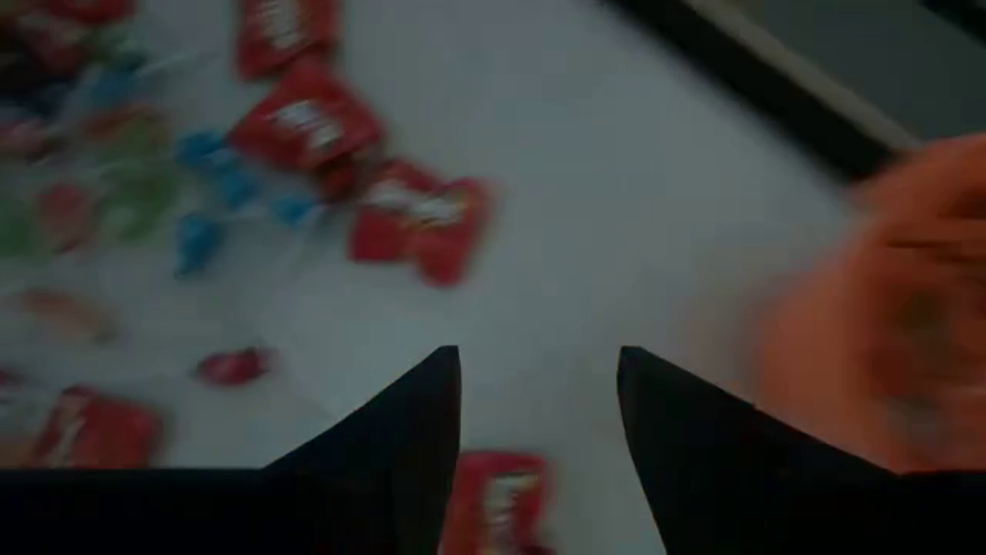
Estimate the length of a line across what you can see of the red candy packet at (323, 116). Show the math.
Actual size ≈ 6.4 cm
Edge pixels: (279, 165), (349, 89)
Apparent size = √((349 - 279)² + (165 - 89)²) = 103 px
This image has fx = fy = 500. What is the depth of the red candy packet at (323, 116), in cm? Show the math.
Distance from the camera = focal length × actual size / apparent size = 500 × 6.4 / 103 = 31.1 cm
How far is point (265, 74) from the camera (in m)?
0.325
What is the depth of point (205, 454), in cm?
28.6
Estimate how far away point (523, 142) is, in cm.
30.0
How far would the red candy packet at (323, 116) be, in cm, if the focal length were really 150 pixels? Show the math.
Distance from the camera = focal length × actual size / apparent size = 150 × 6.4 / 103 = 9.3 cm
